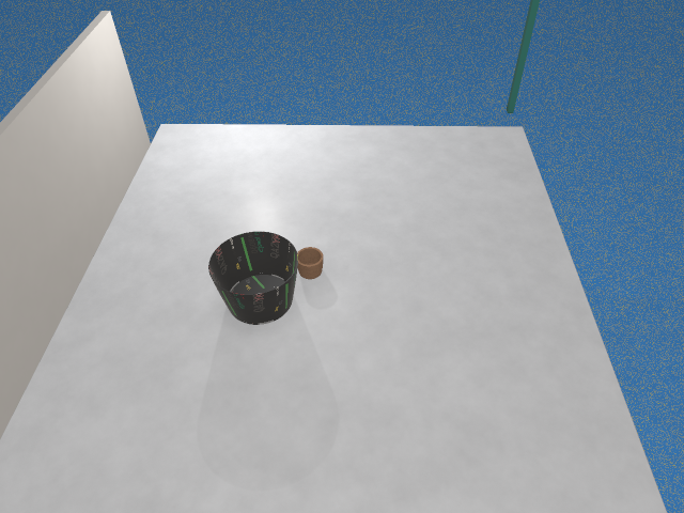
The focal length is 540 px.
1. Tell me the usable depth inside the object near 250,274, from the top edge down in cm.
10.0
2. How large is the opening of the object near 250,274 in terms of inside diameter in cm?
15.8
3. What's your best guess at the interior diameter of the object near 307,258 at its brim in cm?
4.6
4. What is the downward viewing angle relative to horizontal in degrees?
45
